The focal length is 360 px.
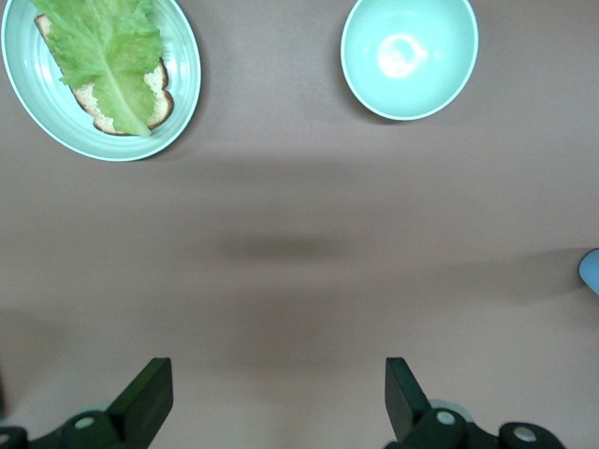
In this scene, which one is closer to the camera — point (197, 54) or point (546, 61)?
point (197, 54)

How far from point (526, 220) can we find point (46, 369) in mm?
703

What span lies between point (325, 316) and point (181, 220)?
0.768 feet

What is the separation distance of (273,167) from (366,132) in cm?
11.9

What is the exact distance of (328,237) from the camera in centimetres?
47.1

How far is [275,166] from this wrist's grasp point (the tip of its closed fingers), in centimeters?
31.0

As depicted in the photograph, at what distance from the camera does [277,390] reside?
547 millimetres

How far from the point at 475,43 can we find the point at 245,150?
0.877 ft

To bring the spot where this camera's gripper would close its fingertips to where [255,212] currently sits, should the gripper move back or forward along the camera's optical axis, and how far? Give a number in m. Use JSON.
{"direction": "forward", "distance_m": 0.294}

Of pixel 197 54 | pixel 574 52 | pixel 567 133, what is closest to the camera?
pixel 197 54

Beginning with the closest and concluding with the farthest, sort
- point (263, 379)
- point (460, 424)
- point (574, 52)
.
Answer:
point (460, 424) < point (574, 52) < point (263, 379)

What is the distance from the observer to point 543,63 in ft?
1.355

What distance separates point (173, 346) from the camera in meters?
0.517

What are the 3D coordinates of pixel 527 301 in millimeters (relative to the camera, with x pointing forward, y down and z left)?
(511, 104, -319)

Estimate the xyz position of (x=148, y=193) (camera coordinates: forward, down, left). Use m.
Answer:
(0.447, -0.044, 0.190)

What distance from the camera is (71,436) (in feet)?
0.321

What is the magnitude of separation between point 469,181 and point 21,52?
1.729 ft

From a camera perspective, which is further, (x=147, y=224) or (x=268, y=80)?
(x=147, y=224)

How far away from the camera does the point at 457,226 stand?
0.472m

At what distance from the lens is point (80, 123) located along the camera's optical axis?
41.0 centimetres

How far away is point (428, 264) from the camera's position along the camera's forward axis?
0.488 m

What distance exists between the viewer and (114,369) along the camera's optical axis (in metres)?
0.527

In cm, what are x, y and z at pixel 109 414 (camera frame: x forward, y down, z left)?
(11.3, 5.8, 6.0)

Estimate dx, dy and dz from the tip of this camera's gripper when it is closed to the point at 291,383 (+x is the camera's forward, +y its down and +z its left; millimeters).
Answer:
(379, 170, 6)

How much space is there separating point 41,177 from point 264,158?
0.272 metres

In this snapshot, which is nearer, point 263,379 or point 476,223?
point 476,223

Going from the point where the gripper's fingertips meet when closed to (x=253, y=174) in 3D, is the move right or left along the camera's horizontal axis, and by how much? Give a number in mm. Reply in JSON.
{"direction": "left", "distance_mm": 50}
